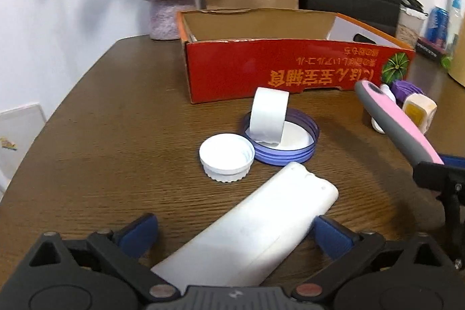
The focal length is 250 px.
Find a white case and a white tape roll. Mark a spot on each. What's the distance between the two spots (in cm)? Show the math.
White case: at (237, 252), depth ≈ 12.3 cm
White tape roll: at (268, 110), depth ≈ 19.3 cm
Difference in the image plane ≈ 8.9 cm
Depth difference = 19.3 - 12.3 = 7.0 cm
Total distance = sqrt(difference in the image plane^2 + depth difference^2) = sqrt(8.9^2 + 7.0^2) = 11.3 cm
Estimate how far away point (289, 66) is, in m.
0.26
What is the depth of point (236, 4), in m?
0.48
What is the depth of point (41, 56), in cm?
52.6
